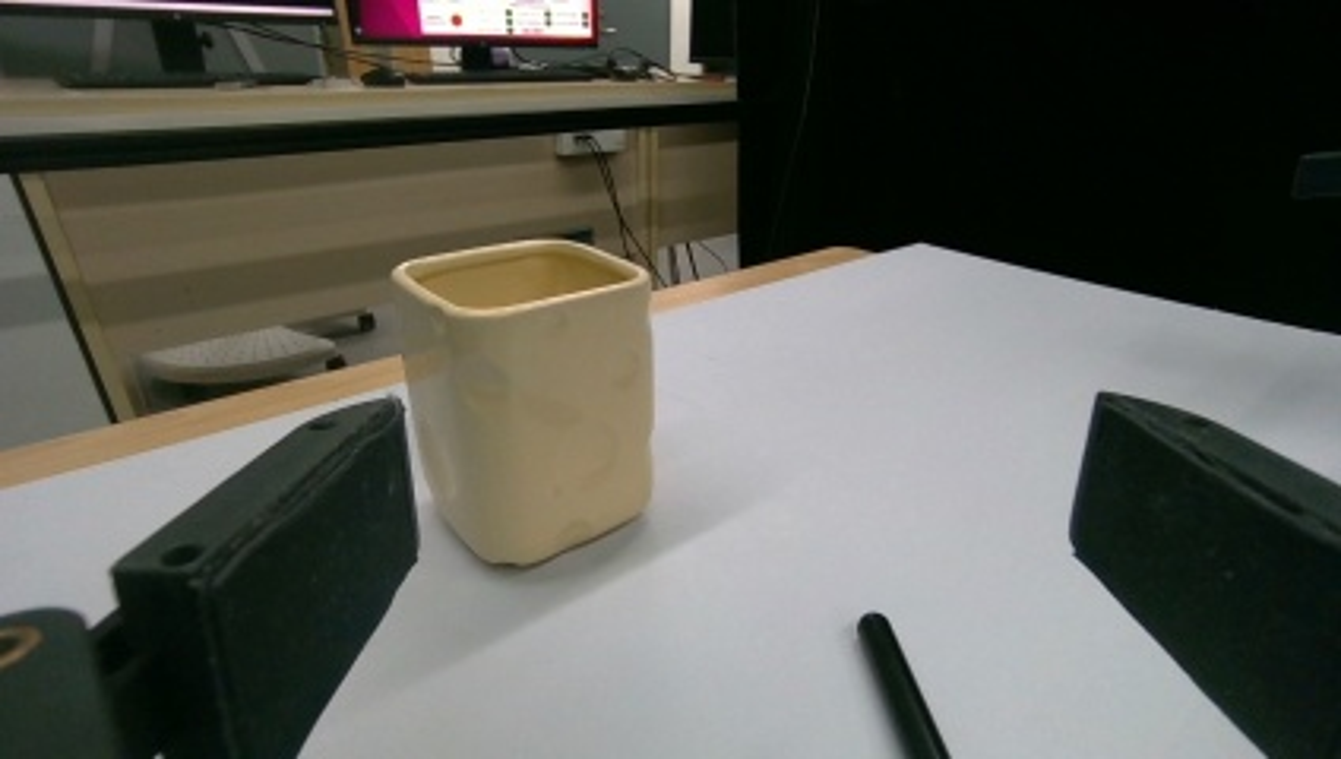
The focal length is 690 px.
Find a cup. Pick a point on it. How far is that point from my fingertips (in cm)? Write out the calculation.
Where the fingertips would meet: pixel (729, 424), depth ~ 11.4 cm
Cup: pixel (526, 393), depth ~ 23.7 cm
Ahead = object depth - fingertip depth = 23.7 - 11.4 = 12.3 cm
Right of the fingertips ~ -6.0 cm
Down from the fingertips ~ -0.3 cm
Total distance = sqrt(ahead**2 + right**2 + down**2) = sqrt(12.3**2 + (-6.0)**2 + (-0.3)**2) = 13.7 cm
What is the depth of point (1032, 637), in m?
0.241
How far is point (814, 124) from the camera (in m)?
1.534
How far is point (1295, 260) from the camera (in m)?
0.834
